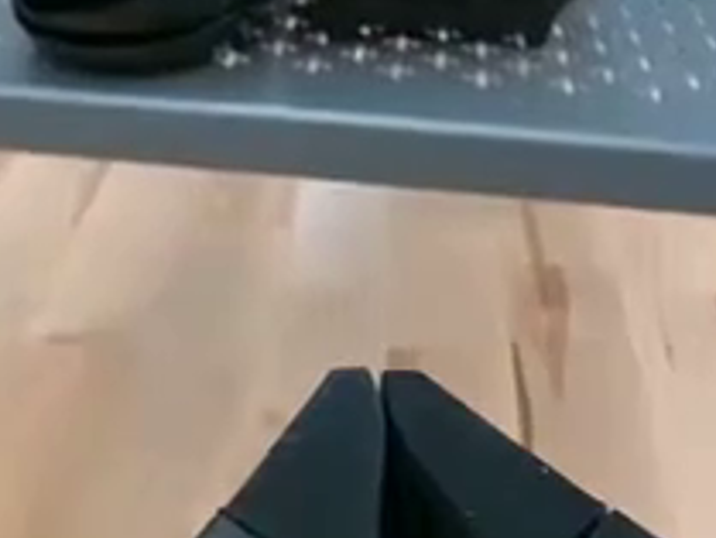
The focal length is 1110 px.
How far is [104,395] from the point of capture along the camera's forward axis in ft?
1.195

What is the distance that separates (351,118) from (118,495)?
178mm

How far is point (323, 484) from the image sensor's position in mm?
80

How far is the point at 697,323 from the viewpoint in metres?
0.418

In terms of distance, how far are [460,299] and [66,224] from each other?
166mm

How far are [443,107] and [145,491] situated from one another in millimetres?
181

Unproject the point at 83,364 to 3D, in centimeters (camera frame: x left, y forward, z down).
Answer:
(9.4, 37.8, 3.3)

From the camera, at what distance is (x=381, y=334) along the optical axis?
1.316ft

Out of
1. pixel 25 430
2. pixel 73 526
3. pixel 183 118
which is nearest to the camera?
pixel 183 118

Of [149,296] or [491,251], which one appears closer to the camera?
[149,296]

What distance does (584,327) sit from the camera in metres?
0.412

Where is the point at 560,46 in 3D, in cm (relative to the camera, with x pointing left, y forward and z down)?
(-4.0, 22.5, -4.5)

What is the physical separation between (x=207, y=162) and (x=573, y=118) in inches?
2.52

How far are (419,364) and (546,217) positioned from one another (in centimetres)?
12.3

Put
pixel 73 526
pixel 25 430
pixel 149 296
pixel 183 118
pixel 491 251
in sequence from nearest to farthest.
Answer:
pixel 183 118
pixel 73 526
pixel 25 430
pixel 149 296
pixel 491 251

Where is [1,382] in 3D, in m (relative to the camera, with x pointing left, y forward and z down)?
(0.119, 0.367, 0.038)

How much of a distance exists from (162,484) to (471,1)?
18.2 cm

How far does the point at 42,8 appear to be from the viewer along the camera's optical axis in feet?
0.639

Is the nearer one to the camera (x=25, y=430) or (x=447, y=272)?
(x=25, y=430)

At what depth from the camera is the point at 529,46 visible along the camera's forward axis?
22.3 cm

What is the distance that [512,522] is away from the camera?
0.250 feet

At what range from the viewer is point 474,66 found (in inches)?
8.37
